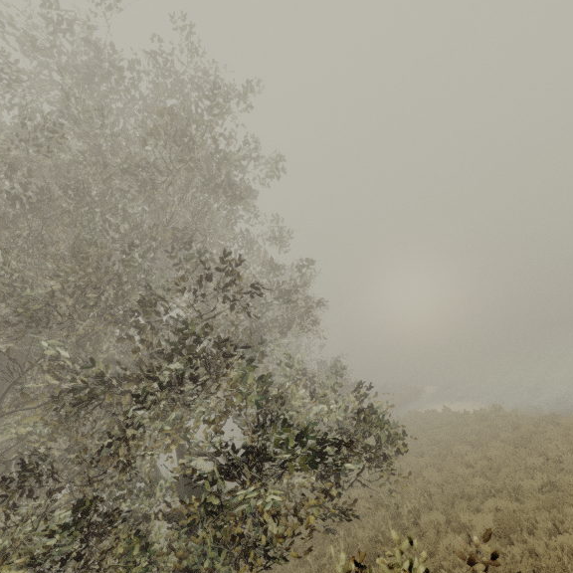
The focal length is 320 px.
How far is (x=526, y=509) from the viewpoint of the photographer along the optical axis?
8327 mm

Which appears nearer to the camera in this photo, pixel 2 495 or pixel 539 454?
pixel 2 495

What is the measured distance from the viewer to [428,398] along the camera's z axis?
34784mm

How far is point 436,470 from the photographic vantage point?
13.0 meters

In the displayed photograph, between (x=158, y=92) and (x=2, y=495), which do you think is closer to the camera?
(x=2, y=495)

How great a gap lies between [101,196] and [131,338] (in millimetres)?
3425

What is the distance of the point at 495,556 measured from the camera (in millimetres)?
3056

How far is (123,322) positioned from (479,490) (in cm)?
1189

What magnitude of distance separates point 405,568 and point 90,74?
11.2m

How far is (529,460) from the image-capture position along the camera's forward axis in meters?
10.4

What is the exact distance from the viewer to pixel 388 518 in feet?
35.4

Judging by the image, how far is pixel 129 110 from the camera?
9123 millimetres

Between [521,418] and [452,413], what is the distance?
7.37 m

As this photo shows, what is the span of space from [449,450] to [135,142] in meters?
18.2

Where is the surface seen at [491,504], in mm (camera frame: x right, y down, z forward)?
(5924, 6297, 9017)

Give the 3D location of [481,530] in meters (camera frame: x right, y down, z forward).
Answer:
(4.92, 6.15, 7.87)

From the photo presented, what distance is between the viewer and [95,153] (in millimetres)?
7473

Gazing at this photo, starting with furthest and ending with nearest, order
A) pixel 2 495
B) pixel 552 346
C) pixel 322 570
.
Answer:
pixel 552 346
pixel 322 570
pixel 2 495

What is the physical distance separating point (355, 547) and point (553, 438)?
839cm

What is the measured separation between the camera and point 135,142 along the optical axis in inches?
340

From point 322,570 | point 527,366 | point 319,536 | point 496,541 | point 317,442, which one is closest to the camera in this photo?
point 317,442

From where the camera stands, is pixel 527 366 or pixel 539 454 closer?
pixel 539 454
